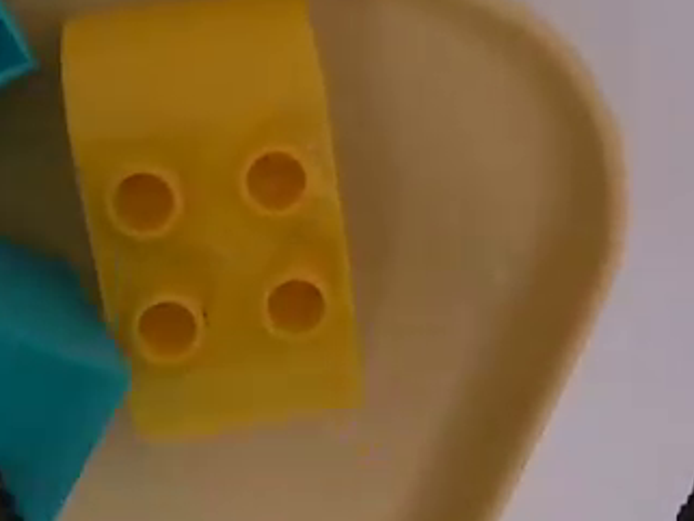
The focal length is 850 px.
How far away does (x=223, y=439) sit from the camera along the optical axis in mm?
135

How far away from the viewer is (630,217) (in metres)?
0.14

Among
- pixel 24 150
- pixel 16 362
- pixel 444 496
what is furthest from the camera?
pixel 444 496

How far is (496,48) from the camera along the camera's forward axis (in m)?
0.12

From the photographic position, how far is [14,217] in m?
0.12

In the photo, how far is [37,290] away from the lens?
11.4 cm

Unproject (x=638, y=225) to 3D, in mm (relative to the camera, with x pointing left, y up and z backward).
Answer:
(-48, 6, -139)

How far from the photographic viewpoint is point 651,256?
0.14 metres

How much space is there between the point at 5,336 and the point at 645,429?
10.6 centimetres

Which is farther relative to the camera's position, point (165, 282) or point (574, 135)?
point (574, 135)

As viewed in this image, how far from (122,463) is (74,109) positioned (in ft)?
0.19

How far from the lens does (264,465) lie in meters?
0.14

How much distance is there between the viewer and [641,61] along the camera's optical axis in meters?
0.13

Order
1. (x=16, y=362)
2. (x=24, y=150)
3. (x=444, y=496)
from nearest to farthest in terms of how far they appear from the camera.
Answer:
(x=16, y=362) → (x=24, y=150) → (x=444, y=496)

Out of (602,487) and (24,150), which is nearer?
(24,150)

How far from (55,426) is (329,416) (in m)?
0.05

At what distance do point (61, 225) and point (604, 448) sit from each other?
9.8 cm

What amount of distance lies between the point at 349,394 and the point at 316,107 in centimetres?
3.9

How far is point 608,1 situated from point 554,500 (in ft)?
0.28

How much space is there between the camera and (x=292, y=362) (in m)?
0.11

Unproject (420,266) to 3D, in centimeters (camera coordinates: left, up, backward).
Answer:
(-1.1, -0.1, -13.1)

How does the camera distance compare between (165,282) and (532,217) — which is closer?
(165,282)

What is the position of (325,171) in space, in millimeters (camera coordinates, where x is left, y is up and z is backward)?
(3, 11, -108)
